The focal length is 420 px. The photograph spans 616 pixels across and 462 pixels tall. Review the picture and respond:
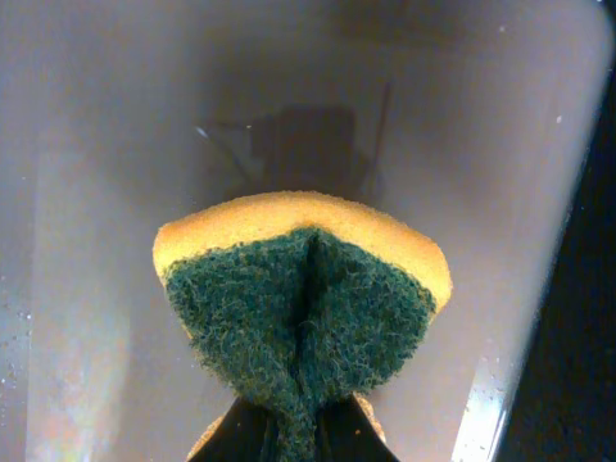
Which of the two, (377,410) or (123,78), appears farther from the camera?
(377,410)

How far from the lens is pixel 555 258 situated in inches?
5.00

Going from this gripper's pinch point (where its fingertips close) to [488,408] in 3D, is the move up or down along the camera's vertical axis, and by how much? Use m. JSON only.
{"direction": "down", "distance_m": 0.024}

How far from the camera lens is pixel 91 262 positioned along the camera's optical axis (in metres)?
0.124

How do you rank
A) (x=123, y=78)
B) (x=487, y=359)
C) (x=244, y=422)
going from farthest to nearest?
(x=487, y=359), (x=123, y=78), (x=244, y=422)

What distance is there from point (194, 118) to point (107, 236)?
1.73 inches

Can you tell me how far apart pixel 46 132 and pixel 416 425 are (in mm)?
145

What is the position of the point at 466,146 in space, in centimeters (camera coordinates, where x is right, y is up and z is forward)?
(4.5, 2.4, 12.0)

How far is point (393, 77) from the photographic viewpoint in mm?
115

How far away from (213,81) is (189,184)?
2.9cm

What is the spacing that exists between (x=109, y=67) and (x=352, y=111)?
6.8 cm

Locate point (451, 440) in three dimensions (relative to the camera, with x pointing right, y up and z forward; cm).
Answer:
(4.8, -7.0, 13.9)

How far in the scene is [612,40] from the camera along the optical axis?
114mm

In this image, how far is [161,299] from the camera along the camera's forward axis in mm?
127

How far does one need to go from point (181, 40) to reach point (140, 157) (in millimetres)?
34

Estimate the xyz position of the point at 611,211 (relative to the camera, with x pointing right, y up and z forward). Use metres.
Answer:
(0.081, 0.005, 0.112)

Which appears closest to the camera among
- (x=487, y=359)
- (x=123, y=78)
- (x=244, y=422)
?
(x=244, y=422)

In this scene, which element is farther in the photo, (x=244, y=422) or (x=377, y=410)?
(x=377, y=410)

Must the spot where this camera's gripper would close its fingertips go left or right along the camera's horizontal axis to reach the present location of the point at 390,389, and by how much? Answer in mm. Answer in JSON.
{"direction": "right", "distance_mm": 30}

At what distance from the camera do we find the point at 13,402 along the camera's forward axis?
0.434 ft

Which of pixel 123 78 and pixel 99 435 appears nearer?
pixel 123 78

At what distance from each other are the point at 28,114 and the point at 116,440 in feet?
0.349

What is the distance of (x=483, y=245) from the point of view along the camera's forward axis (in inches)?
4.95

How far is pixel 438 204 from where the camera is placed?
123 mm

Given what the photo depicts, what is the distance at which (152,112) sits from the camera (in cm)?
11.5

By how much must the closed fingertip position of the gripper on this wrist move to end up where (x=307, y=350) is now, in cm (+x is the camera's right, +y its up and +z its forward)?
(0.3, 0.6, 0.0)

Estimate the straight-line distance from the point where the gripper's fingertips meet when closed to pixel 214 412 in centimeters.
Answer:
5.5
